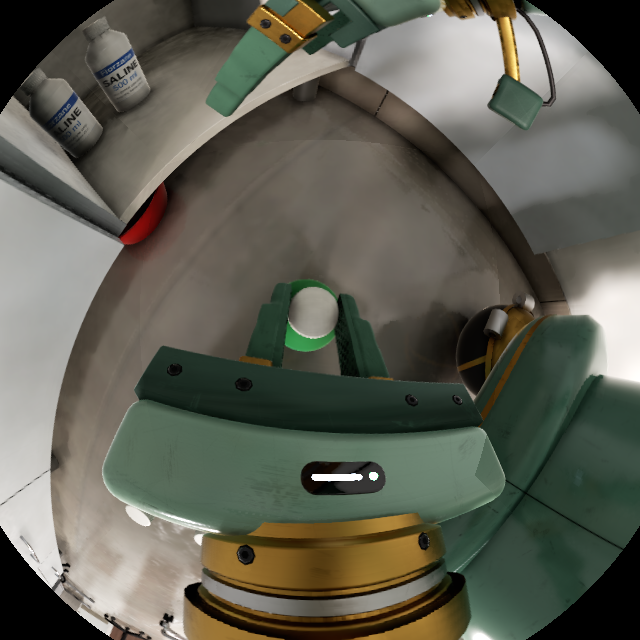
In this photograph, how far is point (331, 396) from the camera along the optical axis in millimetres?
61

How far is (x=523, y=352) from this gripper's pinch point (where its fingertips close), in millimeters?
212

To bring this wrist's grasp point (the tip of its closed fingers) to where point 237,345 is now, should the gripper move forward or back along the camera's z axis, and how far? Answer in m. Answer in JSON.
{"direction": "forward", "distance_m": 0.151}

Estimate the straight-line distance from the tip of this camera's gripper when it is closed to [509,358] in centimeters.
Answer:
20.5

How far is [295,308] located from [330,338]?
0.185 ft

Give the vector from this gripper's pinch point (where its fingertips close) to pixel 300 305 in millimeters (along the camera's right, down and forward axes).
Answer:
(-7, 4, -17)

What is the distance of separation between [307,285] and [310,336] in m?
0.05

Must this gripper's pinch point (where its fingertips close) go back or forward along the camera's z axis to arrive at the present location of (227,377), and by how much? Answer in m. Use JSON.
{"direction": "back", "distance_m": 0.094}

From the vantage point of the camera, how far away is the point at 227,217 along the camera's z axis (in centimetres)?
30.0

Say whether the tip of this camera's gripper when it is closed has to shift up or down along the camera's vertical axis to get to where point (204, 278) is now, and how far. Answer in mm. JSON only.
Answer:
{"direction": "up", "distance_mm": 47}

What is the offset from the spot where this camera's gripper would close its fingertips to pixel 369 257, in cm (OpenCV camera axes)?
(8.0, -8.3, 18.2)

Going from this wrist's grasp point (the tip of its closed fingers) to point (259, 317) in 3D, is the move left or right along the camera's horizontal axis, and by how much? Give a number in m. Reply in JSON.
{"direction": "left", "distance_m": 0.024}

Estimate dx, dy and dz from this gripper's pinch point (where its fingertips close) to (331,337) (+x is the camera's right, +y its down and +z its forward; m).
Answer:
(0.014, 0.026, 0.030)

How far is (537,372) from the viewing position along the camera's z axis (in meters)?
0.13

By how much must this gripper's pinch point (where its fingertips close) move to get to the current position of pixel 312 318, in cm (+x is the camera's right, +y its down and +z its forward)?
(0.0, 1.1, -1.6)

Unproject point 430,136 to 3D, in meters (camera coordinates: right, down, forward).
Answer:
(0.216, -0.358, 0.309)

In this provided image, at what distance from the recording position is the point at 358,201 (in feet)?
1.09

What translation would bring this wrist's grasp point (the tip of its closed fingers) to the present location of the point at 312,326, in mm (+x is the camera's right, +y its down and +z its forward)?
(0, 16, -16)

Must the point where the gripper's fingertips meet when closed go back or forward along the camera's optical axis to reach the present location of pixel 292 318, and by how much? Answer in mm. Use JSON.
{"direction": "back", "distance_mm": 18}
